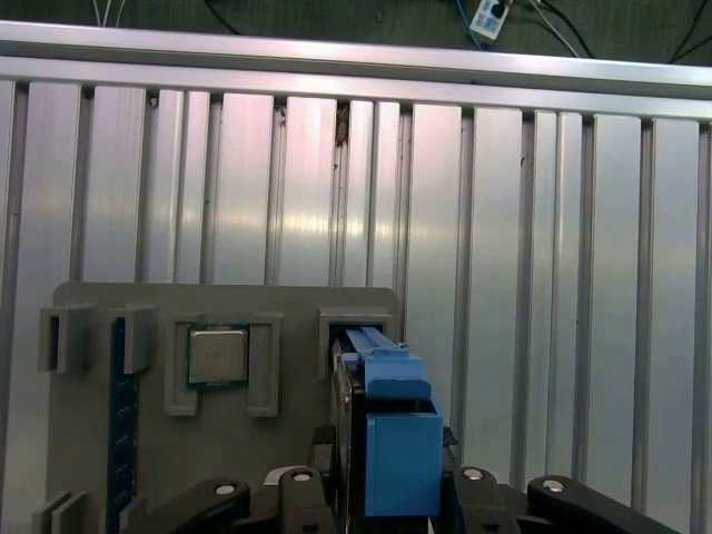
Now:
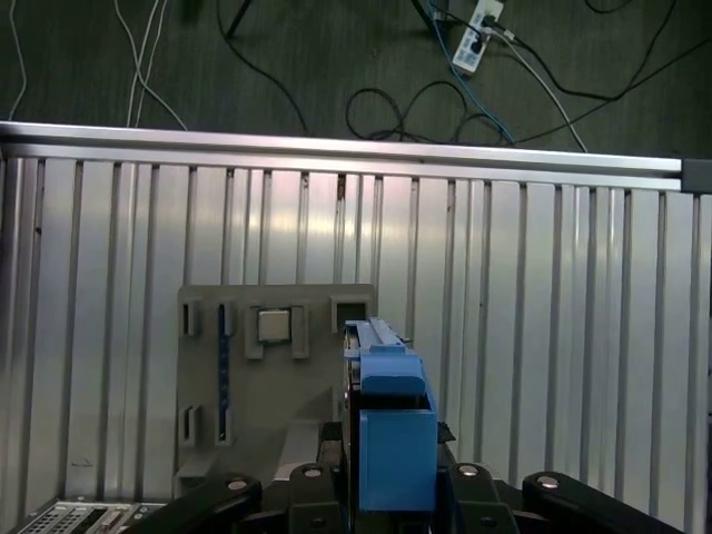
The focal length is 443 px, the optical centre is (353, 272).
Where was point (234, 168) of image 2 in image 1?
[159, 90]
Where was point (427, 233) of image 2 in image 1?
[489, 203]
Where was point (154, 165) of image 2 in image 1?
[20, 82]
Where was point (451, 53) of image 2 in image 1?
[469, 17]
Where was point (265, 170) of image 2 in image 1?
[212, 94]
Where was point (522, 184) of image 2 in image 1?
[645, 120]
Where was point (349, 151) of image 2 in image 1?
[357, 63]
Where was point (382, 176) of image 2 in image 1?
[411, 104]
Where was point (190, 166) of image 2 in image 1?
[83, 85]
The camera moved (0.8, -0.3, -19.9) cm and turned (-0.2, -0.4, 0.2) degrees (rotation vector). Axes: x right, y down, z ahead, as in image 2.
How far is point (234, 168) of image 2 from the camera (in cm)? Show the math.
In image 1: (159, 90)
Lens distortion: small
With the camera's turn undone = (159, 90) rotated by (0.2, 0.4, -0.2) degrees = (162, 89)
Parallax in y = 89 − 168 = -79 px
Pixels from centre = 89 − 272 = -183 px
Depth = (focal length × move down − pixels from centre × move ahead) / parallax = (443 × (-0.3) − (-183) × (-19.9)) / (-79) = (-132.9 − 3641.7) / (-79) = -3774.6 / (-79) = 47.8 cm
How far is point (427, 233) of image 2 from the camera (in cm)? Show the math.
In image 1: (489, 203)
Lens distortion: small
With the camera's turn undone = (489, 203) rotated by (0.2, 0.4, -0.2) degrees = (492, 201)
Parallax in x = 492 − 427 = 65 px
Pixels from centre = 492 − 353 = 139 px
Depth = (focal length × move right − pixels from centre × move ahead) / parallax = (443 × 0.8 − 139 × (-19.9)) / 65 = (354.4 − (-2766.1)) / 65 = 3120.5 / 65 = 48.0 cm
